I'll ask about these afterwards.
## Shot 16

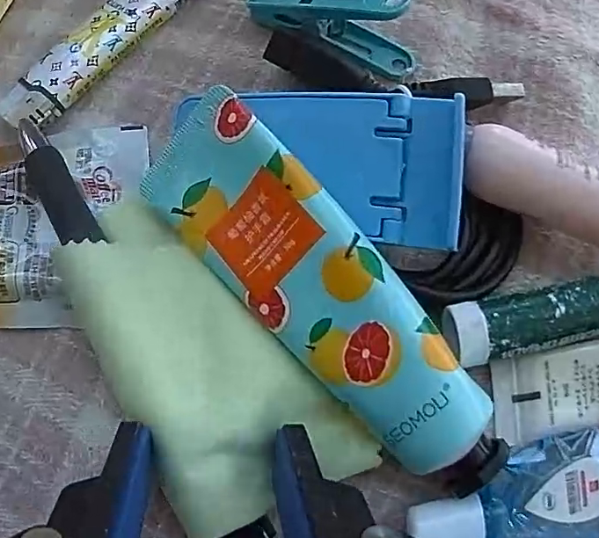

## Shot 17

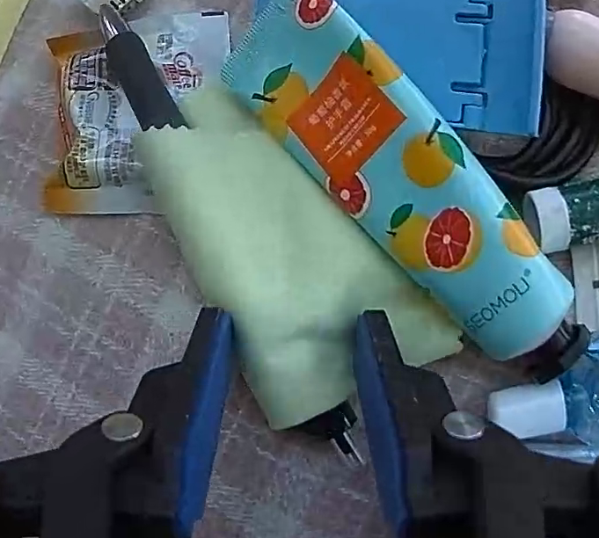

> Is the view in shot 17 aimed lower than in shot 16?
Yes.
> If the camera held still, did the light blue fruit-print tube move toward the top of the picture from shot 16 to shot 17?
Yes.
